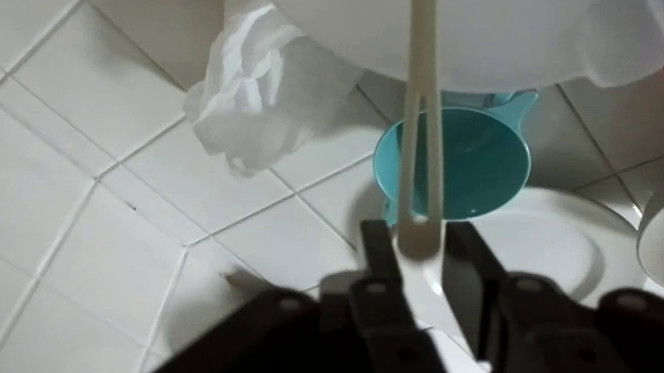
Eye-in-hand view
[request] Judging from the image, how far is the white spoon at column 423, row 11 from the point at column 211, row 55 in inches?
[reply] Approximately 9.7 in
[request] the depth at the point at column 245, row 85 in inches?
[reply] Approximately 15.6 in
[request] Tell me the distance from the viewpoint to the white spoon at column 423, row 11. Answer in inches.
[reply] Approximately 6.4 in
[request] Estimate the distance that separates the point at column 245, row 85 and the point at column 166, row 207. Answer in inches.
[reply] Approximately 7.9 in
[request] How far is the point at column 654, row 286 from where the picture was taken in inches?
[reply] Approximately 20.5 in
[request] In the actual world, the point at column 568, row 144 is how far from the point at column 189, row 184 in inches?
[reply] Approximately 12.1 in
